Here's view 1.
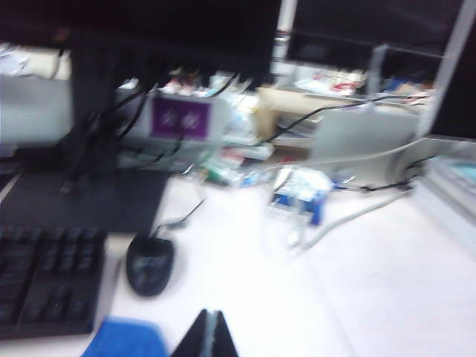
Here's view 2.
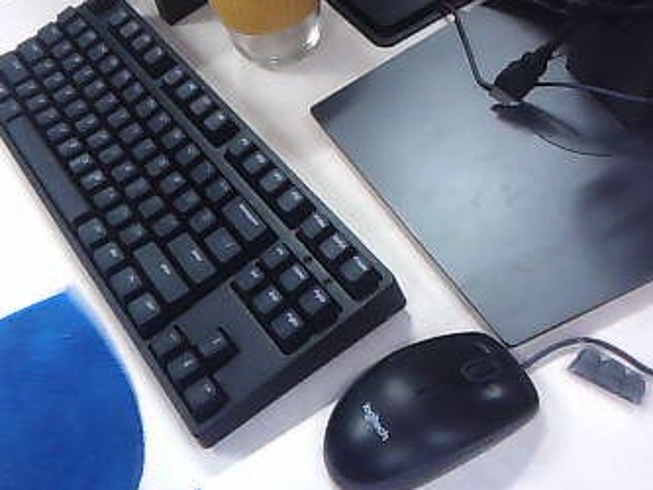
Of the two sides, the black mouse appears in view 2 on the right.
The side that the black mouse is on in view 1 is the left.
